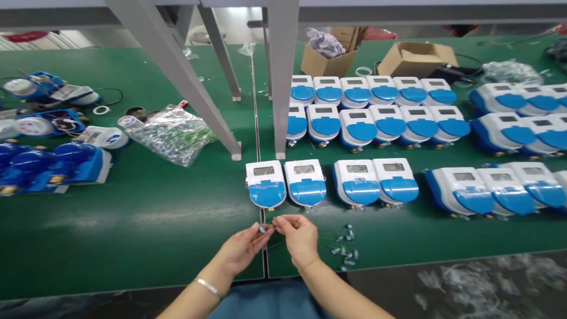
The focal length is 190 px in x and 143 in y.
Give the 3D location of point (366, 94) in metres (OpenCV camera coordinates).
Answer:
(0.270, -0.286, 0.602)

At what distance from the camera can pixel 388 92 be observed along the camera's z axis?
0.606 metres

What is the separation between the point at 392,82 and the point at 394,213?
1.827ft

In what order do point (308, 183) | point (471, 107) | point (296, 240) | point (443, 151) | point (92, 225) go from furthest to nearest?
1. point (471, 107)
2. point (443, 151)
3. point (92, 225)
4. point (308, 183)
5. point (296, 240)

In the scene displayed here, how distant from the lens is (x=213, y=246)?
1.619 feet

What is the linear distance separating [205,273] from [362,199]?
36.1 cm

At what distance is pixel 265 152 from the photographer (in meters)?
0.615

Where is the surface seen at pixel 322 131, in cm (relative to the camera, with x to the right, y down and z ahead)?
(11.3, -10.7, 53.5)

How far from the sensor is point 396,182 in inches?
18.09

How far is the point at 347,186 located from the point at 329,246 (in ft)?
0.679

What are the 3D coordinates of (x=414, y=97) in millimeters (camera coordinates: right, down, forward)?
(424, -269, 597)

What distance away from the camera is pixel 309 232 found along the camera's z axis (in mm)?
375

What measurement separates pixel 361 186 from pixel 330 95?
1.299 ft

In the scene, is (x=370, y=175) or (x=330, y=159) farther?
(x=330, y=159)

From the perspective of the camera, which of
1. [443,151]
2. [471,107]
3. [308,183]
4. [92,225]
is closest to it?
[308,183]

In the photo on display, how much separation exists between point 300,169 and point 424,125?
16.17 inches

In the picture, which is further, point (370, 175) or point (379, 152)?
point (379, 152)

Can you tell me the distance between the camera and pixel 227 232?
0.506 metres

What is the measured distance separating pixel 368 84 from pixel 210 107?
0.553 meters

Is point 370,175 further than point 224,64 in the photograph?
No

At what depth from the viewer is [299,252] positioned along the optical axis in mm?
348

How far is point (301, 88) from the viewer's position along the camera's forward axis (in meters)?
0.597

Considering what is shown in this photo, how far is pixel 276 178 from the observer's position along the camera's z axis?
0.459 metres
